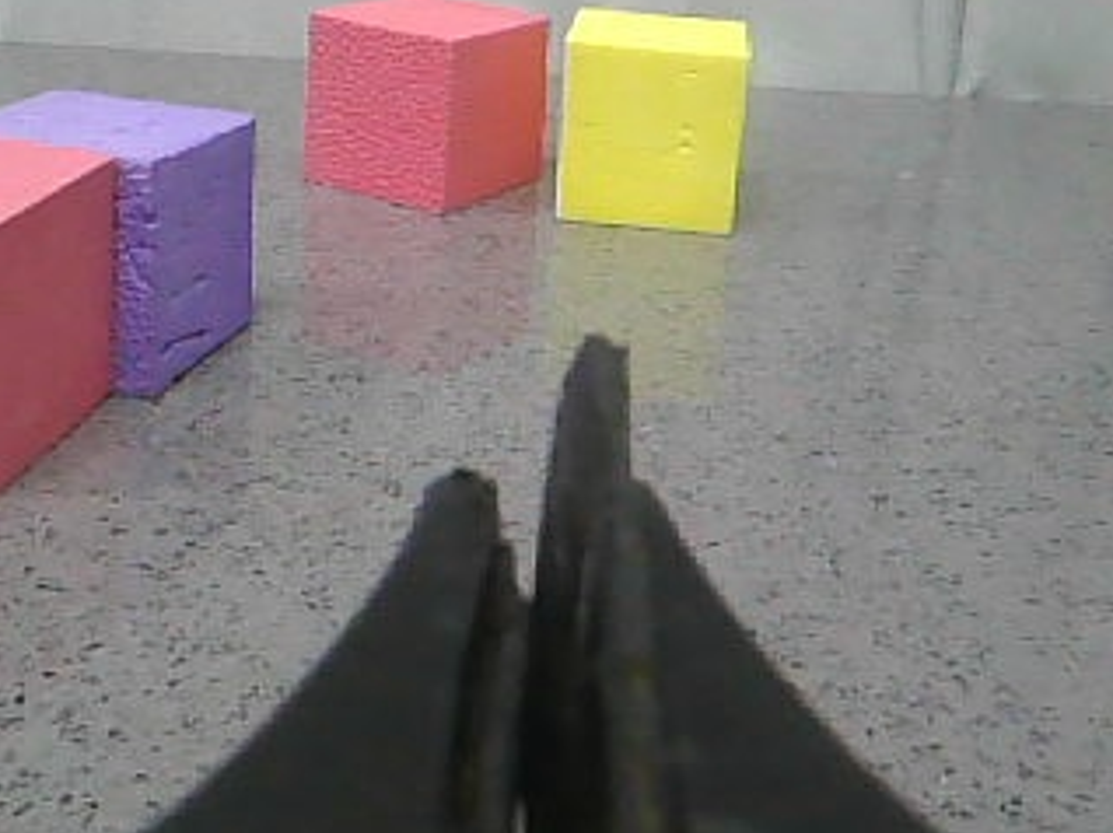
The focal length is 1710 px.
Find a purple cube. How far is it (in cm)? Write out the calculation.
Position in the image: (187, 155)
Edges: (87, 92), (233, 335)
Size in pixels = √((233 - 87)² + (335 - 92)²) = 283 px
Physical size ≈ 7.4 cm
Distance = focal length · physical size / size in pixels = 1710 · 7.4 / 283 = 44.7 cm
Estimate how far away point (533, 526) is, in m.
0.367
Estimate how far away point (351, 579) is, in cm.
34.2
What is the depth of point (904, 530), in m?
0.379
